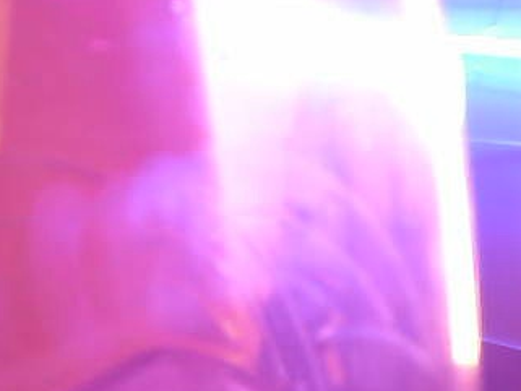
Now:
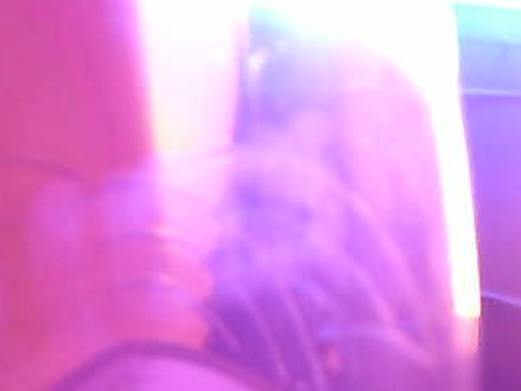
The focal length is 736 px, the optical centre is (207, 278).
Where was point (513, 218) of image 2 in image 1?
out of view
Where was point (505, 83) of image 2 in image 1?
out of view
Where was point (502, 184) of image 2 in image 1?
out of view
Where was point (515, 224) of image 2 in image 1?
out of view
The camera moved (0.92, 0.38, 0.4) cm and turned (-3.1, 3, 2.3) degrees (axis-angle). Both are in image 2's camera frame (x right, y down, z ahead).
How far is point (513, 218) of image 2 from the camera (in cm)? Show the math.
In image 1: out of view, so can't triangulate
Depth ≈ 160.2 cm
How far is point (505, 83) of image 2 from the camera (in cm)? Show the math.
In image 1: out of view, so can't triangulate
Depth ≈ 156.9 cm
